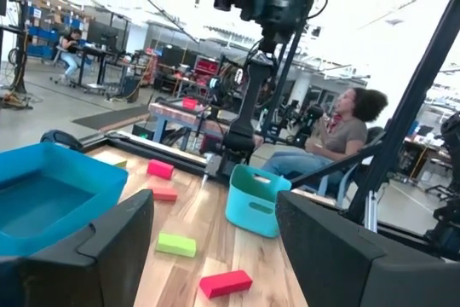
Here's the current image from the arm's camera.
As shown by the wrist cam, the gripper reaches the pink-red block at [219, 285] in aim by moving down.
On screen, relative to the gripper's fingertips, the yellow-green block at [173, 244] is lower.
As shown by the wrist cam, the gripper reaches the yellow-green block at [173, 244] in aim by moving down.
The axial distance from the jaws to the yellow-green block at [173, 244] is 259 mm.
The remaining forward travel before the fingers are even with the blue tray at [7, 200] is 285 mm.
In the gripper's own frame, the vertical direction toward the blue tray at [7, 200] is down.
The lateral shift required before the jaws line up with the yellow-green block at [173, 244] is 45 mm to the left.
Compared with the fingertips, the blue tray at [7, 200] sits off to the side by 309 mm to the left.
